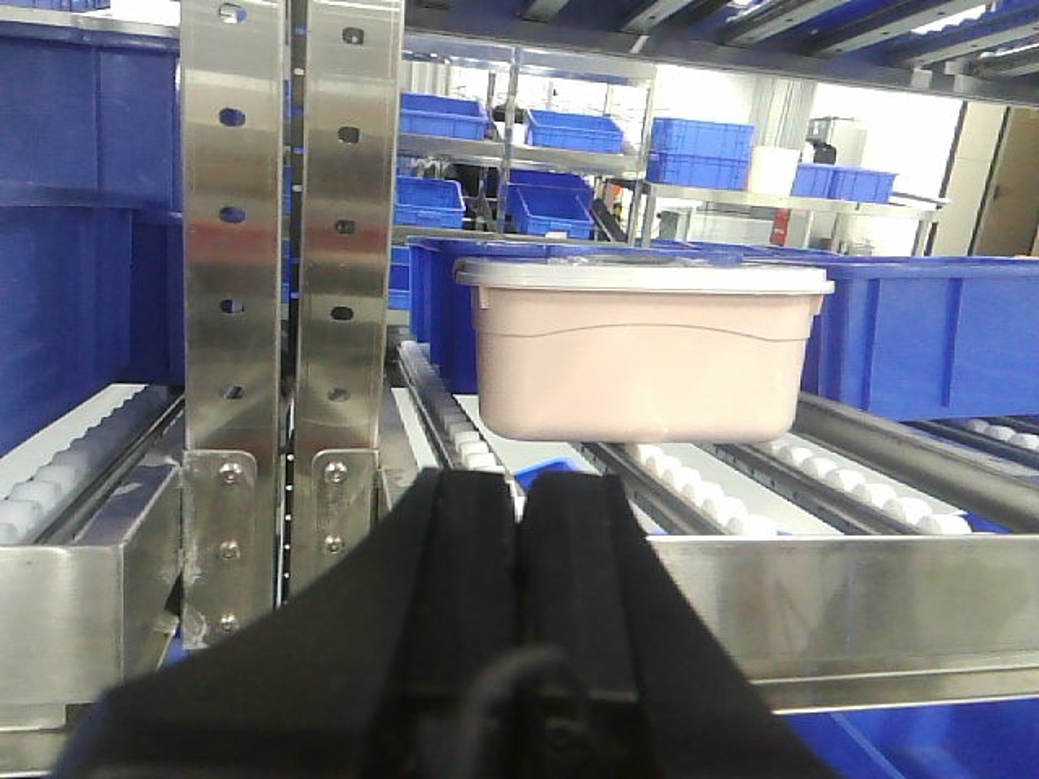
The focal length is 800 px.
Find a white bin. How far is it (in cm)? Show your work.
Location: (601, 348)
Opposite edges: (478, 348), (804, 348)
Size in pixels = 804 - 478 = 326 px
Real size ≈ 28.2 cm
Depth = focal length * real size / size in pixels = 800 * 28.2 / 326 = 69.2 cm
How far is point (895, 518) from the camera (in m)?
0.55
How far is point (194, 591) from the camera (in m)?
0.44
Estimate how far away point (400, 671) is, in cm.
7.0
